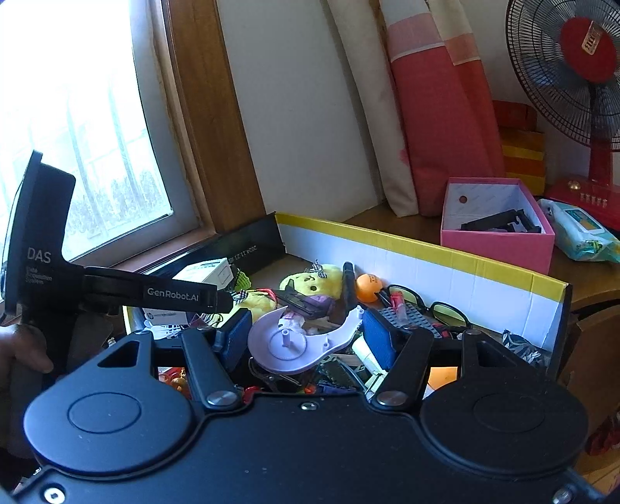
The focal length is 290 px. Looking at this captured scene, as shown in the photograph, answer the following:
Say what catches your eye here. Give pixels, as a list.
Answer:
- lilac tape dispenser (298, 343)

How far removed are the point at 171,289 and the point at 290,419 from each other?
5.23 inches

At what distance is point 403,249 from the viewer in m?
0.355

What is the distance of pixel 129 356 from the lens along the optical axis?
72mm

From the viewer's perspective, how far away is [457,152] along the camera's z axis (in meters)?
0.521

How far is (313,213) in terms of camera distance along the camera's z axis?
0.658m

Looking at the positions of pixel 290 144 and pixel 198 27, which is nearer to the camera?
pixel 198 27

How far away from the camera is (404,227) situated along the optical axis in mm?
610

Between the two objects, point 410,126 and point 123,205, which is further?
point 410,126

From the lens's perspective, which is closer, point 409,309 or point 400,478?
point 400,478

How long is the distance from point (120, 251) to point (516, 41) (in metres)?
1.011

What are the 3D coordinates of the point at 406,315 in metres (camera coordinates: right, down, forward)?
(0.109, 0.079, 0.299)

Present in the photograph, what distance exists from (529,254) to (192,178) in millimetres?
570

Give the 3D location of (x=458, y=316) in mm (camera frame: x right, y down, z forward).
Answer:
(169, 82, 286)

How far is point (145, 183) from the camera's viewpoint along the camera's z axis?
51.6 centimetres

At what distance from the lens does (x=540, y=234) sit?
28.0 centimetres

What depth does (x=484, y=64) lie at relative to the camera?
1.875ft

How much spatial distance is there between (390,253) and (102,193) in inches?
21.47
